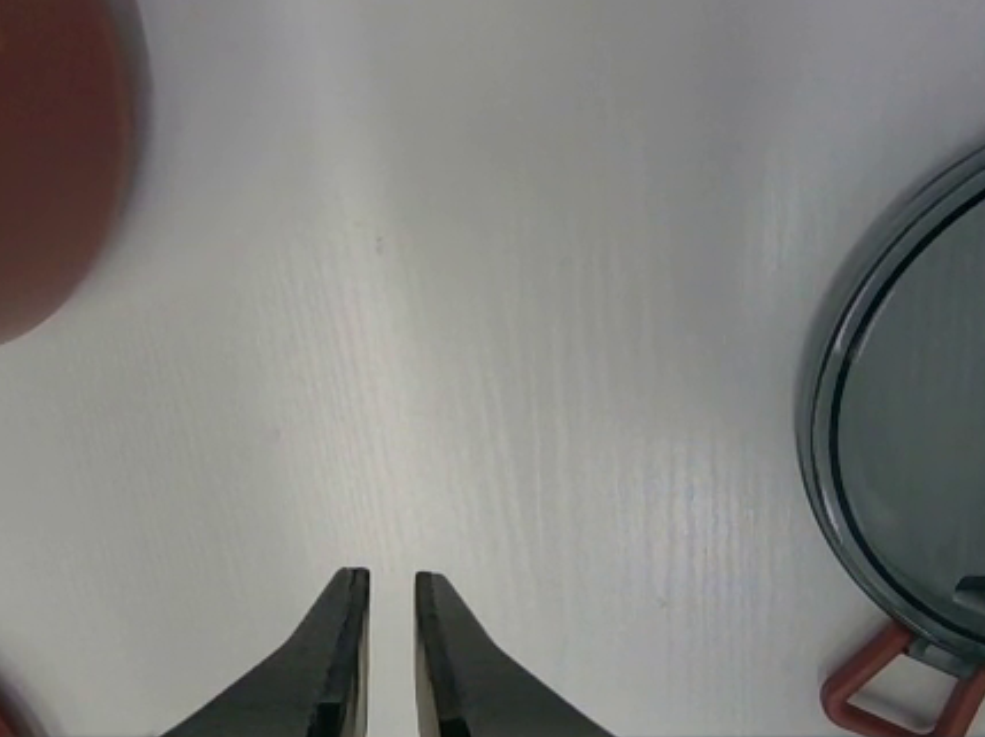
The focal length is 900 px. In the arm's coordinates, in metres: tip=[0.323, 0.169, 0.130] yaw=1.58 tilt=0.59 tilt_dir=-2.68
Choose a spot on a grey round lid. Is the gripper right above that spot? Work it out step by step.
Grey round lid: pixel (965, 389)
Going straight down, the gripper lands at: (512, 405)
Error right in the image ≈ 0.112 m
Error up in the image ≈ 0.014 m
Image right, in the arm's axes = (cos(yaw), sin(yaw)) = (cos(1.58), sin(1.58)) = (-0.009, 1.000)
Image up, in the arm's axes = (-sin(yaw), cos(yaw)) = (-1.000, -0.009)
Move = error right · image right + error up · image up = 0.112 · (-0.009, 1.000) + 0.014 · (-1.000, -0.009) = (-0.015, 0.112) m
Goal = tip + move = (0.323, 0.169) + (-0.015, 0.112) = (0.308, 0.281) m
Distance to move = √((-0.015)² + 0.112²) = 0.113 m
Lined up (within 0.02 m)? 0.113 ≥ 0.02, so no
